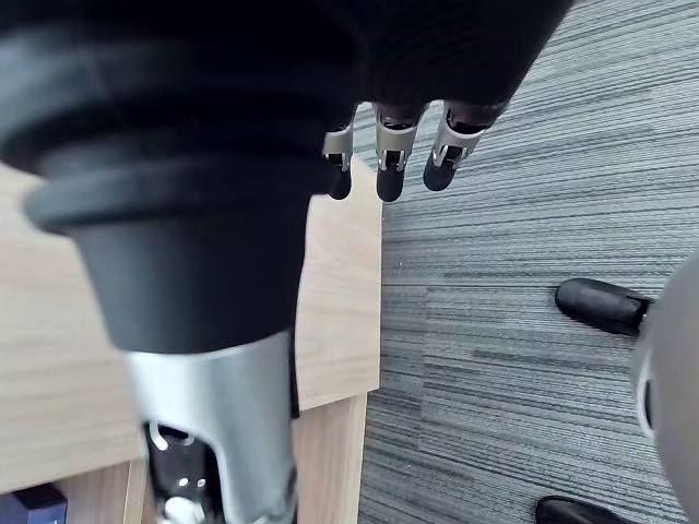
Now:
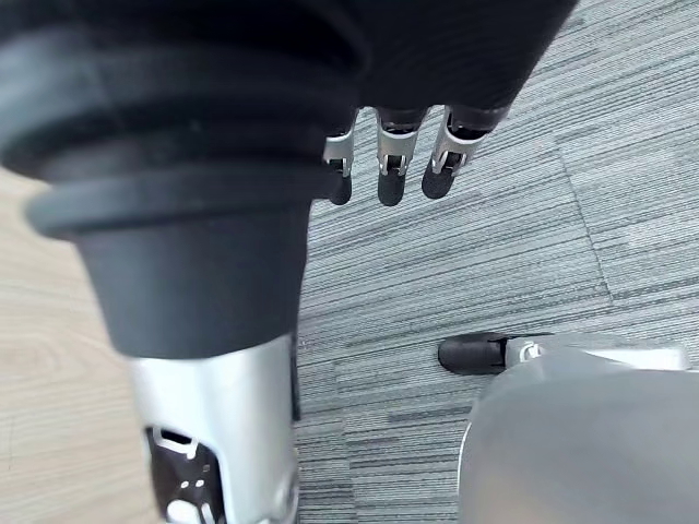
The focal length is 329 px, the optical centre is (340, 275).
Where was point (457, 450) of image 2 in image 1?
[541, 398]
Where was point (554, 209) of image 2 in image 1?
out of view
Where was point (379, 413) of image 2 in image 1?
[465, 345]
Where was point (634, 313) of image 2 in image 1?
out of view
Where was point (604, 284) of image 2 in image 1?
out of view
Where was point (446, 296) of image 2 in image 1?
[575, 242]
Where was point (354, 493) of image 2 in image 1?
[422, 409]
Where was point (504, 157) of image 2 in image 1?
[698, 89]
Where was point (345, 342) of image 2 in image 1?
[444, 271]
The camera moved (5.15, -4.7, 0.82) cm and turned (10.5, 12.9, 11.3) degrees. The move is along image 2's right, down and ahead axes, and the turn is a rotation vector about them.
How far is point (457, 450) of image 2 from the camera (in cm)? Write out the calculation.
In image 1: (541, 398)
Lens distortion: small
Without the rotation = (541, 398) rotated by (-10.5, -12.9, -11.3) degrees = (485, 419)
Shift in y = 419 − 450 = -31 px
Pixels from centre = 419 − 275 = 144 px
Depth = (focal length × move down − pixels from centre × move ahead) / shift = (329 × (-4.7) − 144 × 0.82) / (-31) = (-1546.3 − 118.08) / (-31) = -1664.38 / (-31) = 53.7 cm
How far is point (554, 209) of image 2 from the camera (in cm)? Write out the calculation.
In image 1: out of view, so can't triangulate
Estimated depth ≈ 55.1 cm
